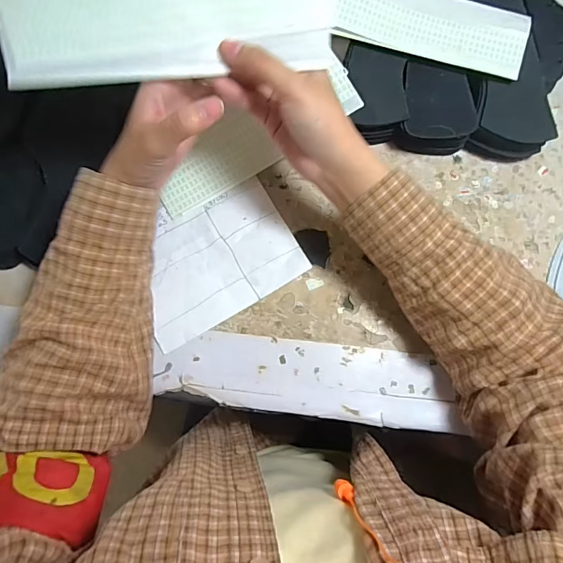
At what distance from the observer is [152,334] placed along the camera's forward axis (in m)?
0.367

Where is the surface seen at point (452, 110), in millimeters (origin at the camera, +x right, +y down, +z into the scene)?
(156, -156, 372)

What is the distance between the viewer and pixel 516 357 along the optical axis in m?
0.298

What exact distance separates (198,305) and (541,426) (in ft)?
0.885

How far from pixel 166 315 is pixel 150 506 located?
0.514ft

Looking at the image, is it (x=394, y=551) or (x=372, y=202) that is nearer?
(x=394, y=551)

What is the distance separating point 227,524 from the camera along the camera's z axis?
251 millimetres

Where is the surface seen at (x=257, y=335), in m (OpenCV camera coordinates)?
(-0.021, 0.045, 0.378)

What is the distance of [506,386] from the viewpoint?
30.0cm

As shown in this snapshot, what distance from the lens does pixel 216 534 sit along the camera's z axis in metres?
0.243

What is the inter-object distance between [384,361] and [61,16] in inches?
13.33

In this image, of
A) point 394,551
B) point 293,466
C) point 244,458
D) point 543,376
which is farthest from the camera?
point 293,466

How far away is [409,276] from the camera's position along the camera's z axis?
31.0cm

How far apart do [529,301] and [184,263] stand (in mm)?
279

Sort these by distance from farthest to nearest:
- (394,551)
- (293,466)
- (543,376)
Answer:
(293,466) → (543,376) → (394,551)

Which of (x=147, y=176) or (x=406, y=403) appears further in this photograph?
(x=406, y=403)

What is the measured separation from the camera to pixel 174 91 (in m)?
0.286

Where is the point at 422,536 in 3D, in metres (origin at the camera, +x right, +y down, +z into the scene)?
(0.072, 0.129, 0.228)

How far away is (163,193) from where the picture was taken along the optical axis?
1.311 feet

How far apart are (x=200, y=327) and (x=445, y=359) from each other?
20.5cm

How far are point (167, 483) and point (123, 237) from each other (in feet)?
0.556

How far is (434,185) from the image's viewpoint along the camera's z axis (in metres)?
0.399

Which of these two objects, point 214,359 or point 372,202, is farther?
point 214,359
